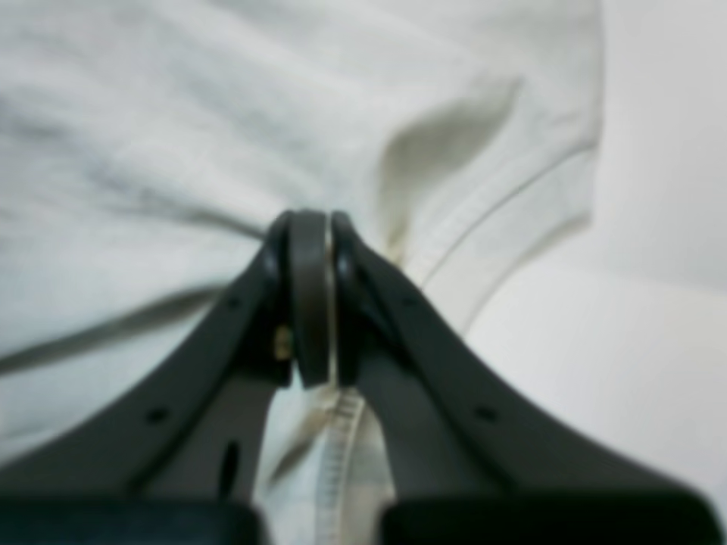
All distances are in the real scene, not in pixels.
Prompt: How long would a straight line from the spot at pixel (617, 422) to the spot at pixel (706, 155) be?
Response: 9.2 cm

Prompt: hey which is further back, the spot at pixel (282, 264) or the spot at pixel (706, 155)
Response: The spot at pixel (706, 155)

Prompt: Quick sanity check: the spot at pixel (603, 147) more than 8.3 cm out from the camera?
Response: Yep

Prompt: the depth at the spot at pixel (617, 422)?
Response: 15.1 cm

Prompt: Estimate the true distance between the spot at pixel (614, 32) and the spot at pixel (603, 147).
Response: 3.4 cm

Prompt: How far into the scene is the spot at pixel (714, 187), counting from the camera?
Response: 14.2 cm

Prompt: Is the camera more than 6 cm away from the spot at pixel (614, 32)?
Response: Yep

